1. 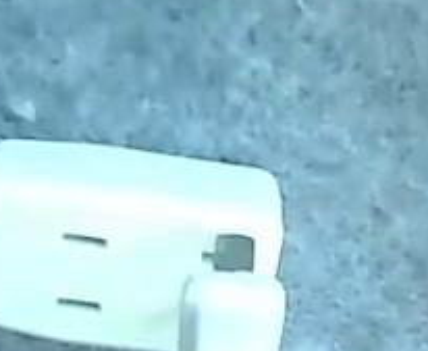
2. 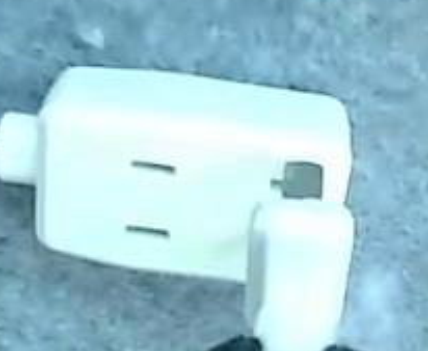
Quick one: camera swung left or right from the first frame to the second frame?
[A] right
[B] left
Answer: B
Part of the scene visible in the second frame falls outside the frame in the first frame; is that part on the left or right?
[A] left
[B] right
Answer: A
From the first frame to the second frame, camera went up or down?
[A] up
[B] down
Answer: B
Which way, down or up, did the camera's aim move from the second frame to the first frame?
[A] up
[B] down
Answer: A
